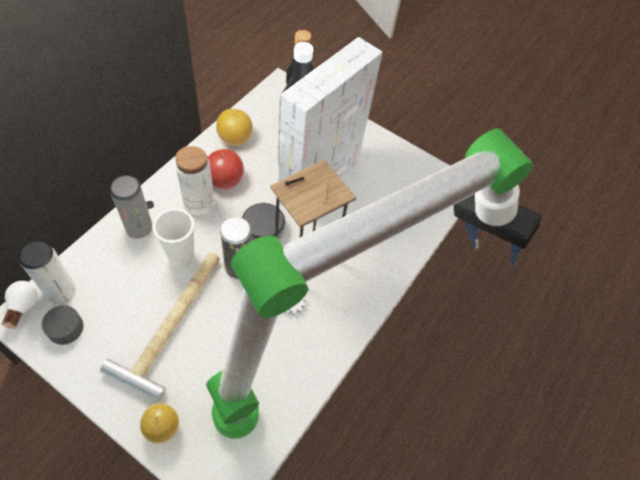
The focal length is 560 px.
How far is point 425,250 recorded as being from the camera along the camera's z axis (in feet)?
3.657

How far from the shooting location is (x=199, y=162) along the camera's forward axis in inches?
39.31

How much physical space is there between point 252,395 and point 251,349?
0.177m

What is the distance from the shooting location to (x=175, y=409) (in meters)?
0.913

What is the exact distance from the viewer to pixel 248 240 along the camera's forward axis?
0.951 metres

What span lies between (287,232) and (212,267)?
6.56 inches

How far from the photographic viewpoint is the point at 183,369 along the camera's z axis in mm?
949

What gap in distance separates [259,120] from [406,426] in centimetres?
99.0

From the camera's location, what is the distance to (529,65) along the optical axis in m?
2.555

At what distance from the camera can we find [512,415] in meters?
1.707

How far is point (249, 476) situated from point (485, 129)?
1.849m

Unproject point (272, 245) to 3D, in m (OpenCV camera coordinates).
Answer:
(-0.047, 0.005, 0.561)

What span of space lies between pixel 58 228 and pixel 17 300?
584 mm

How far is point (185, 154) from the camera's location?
3.300 ft

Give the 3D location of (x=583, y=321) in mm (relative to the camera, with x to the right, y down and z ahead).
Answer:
(878, 271, 1895)

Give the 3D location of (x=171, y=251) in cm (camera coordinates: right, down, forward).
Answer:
(-26.0, 2.0, 98.1)

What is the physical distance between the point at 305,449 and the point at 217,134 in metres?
0.927

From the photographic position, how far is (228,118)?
1161 millimetres
